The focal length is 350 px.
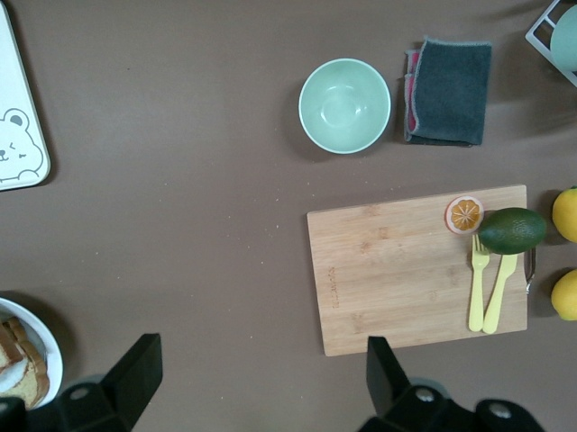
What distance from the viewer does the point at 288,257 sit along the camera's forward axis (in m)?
0.547

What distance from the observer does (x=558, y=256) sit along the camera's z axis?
551mm

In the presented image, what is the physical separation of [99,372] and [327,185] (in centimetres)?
49.2

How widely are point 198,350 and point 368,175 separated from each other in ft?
1.294

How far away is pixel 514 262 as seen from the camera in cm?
53.3

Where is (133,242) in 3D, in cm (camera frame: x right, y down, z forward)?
(-24.5, 3.9, 54.1)

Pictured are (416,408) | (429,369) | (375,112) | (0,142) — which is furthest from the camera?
(429,369)

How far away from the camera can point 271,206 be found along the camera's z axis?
0.532 meters

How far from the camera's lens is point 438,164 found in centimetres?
52.2

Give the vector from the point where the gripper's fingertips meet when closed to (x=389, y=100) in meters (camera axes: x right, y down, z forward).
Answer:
(0.137, -0.211, 0.285)

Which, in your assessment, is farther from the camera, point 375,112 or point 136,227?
point 136,227

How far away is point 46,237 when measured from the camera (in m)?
0.539

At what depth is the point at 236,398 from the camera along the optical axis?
1.949ft

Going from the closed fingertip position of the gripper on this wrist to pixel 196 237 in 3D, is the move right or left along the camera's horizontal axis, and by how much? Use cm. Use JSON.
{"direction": "left", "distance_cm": 13.6}

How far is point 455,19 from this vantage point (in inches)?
19.11

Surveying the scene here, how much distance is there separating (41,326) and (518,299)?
29.50 inches

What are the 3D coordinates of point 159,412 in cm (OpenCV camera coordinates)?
(-22.8, 33.9, 59.9)

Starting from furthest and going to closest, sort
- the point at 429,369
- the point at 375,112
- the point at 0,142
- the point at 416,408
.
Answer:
the point at 429,369 > the point at 0,142 > the point at 375,112 > the point at 416,408

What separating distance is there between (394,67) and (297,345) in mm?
455

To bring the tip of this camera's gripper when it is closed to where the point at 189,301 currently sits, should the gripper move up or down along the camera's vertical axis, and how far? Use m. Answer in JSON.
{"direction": "down", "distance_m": 0.076}

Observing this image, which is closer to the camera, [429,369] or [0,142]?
[0,142]

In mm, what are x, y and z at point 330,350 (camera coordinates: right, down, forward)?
(64, 215, 562)

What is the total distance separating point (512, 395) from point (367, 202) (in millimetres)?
430

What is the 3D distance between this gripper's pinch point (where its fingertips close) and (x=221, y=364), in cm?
47.0

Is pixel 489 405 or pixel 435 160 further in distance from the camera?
pixel 435 160

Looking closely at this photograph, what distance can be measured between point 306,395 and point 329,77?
0.509m

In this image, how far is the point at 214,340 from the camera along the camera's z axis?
57.3 cm
